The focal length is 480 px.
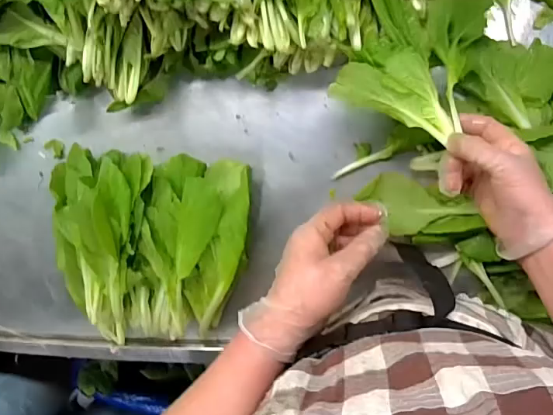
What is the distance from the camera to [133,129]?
0.571m

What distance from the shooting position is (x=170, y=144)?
0.563m

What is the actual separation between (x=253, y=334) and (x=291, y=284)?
0.172 feet

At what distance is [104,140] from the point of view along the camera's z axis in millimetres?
581

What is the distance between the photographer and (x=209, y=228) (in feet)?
1.636

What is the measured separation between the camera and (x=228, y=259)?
0.509m

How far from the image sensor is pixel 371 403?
249 mm

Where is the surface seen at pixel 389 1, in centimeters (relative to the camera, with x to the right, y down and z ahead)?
(10.0, -20.0, 41.7)

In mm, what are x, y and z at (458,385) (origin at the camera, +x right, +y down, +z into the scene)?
(97, 96, 231)

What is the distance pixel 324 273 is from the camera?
0.384m

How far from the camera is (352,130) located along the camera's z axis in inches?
20.11

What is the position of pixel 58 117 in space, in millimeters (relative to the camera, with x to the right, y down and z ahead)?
(-298, -126, 591)

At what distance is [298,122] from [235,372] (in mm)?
285

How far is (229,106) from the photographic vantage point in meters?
0.545
